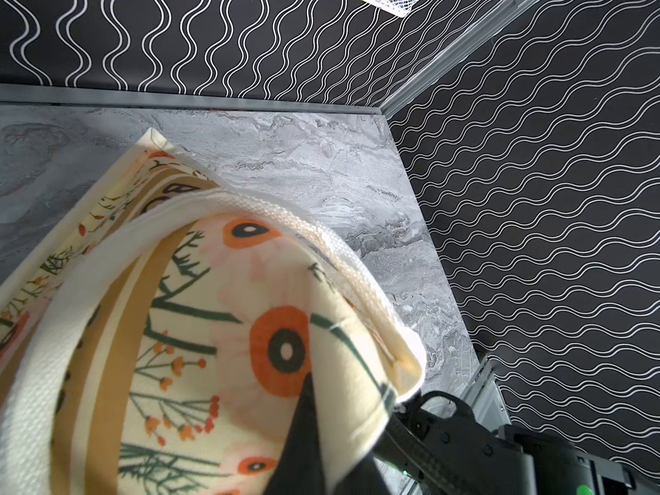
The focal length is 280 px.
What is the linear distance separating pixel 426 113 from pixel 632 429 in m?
0.82

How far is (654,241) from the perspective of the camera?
0.51 m

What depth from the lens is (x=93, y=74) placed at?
1.190 ft

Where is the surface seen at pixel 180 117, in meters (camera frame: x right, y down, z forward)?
(-0.229, -0.186, 0.418)

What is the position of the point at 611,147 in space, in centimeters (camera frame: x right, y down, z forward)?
(53.8, -18.0, 51.9)

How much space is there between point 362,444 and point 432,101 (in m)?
0.83

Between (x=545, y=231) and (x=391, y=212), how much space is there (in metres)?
0.35

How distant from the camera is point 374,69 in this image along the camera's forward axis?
0.62 meters

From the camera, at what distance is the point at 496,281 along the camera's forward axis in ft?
2.40

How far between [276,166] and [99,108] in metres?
0.25

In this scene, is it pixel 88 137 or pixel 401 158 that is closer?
pixel 88 137

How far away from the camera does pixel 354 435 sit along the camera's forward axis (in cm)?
6.9

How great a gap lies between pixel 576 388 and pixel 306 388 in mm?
865

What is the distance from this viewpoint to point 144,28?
33.5 cm

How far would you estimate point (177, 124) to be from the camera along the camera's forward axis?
16.24 inches

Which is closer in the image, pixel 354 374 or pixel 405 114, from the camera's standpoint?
pixel 354 374

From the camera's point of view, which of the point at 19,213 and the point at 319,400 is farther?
the point at 19,213

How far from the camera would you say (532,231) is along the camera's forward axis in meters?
0.65

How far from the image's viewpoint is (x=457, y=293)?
2.699 feet

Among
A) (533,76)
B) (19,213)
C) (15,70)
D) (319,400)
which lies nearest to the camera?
(319,400)

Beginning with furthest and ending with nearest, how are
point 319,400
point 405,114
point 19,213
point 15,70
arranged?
point 405,114 > point 15,70 > point 19,213 > point 319,400

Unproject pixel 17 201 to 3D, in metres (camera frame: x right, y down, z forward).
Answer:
(-0.332, -0.046, 0.294)

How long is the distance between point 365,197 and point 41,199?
52.4cm
